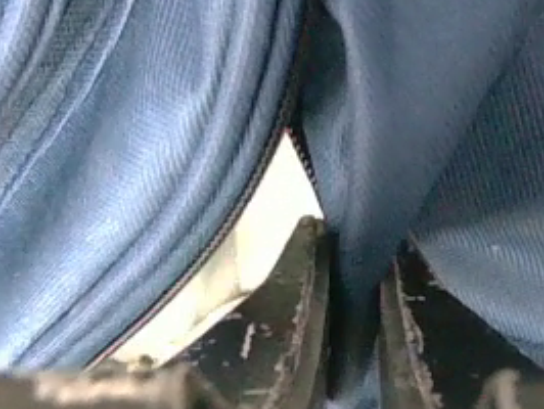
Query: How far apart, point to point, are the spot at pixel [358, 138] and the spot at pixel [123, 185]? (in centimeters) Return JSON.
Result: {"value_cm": 4.3}
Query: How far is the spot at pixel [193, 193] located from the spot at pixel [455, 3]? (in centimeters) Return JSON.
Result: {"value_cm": 5.2}
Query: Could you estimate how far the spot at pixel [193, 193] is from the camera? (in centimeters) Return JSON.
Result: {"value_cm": 13.5}
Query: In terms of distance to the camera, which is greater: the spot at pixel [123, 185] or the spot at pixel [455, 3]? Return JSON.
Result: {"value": "spot at pixel [123, 185]"}
